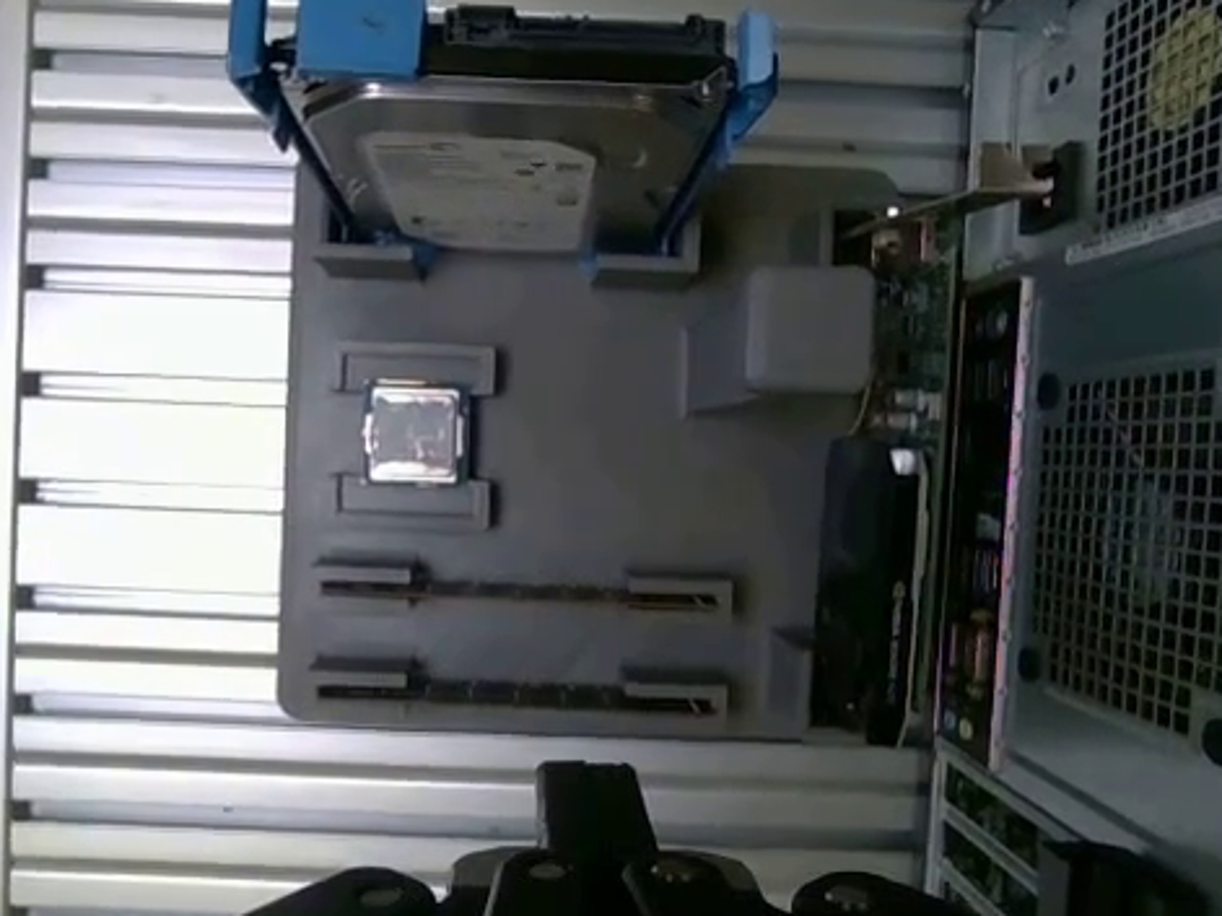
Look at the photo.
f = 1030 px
If a loop walks image rows from top to bottom, which of the small silver chip at (413, 421) or the hard drive does it hit first? Answer in JSON. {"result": "the hard drive"}
If this photo were placed immediately to the left of another photo, would the small silver chip at (413, 421) be closer to the join than to this photo's outer edge? Answer in JSON. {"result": "no"}
Trimming the image from the top edge downward, which of the small silver chip at (413, 421) or the hard drive stays visible longer? Answer in JSON. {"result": "the small silver chip"}
